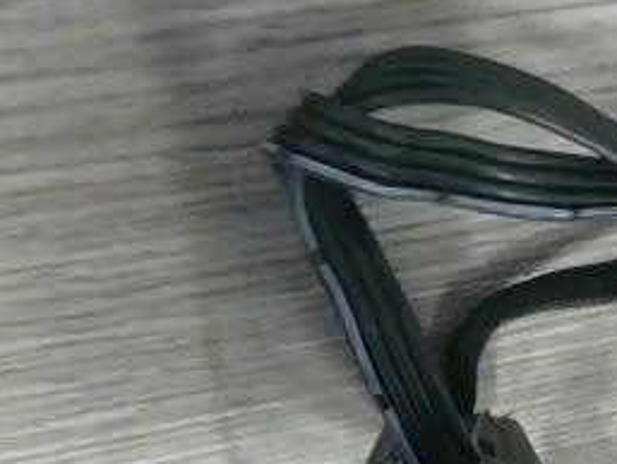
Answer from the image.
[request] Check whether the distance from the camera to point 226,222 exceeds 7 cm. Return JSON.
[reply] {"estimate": true}
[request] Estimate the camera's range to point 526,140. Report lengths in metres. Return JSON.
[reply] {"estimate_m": 0.120}
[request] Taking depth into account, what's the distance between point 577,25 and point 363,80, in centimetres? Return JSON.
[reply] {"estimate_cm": 2.4}
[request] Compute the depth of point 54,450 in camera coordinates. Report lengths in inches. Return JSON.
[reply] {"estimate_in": 5.7}
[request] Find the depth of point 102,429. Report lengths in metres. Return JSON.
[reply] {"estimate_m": 0.143}
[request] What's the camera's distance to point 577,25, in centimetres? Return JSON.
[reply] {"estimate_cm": 11.1}
